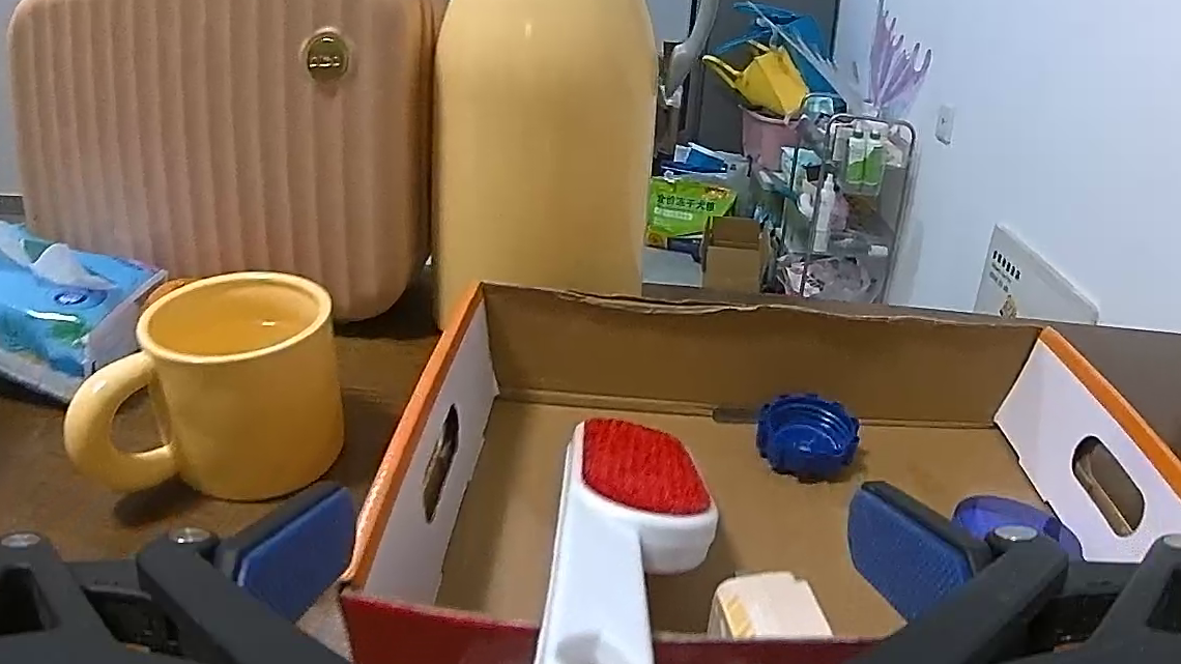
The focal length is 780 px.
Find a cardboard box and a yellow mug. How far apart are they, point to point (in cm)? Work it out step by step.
Cardboard box: pixel (737, 255), depth ≈ 211.5 cm
Yellow mug: pixel (224, 395), depth ≈ 29.7 cm
Difference across the image ≈ 54.9 cm
Depth difference = 211.5 − 29.7 = 181.8 cm
Straight-line distance = √(difference across the image² + depth difference²) = √(54.9² + 181.8²) = 189.9 cm
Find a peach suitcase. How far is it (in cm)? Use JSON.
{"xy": [206, 114], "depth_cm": 41.2}
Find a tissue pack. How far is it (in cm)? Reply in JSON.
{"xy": [39, 311], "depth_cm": 34.2}
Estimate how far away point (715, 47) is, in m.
2.73
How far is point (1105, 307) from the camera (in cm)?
103.9
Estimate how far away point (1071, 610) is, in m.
0.08
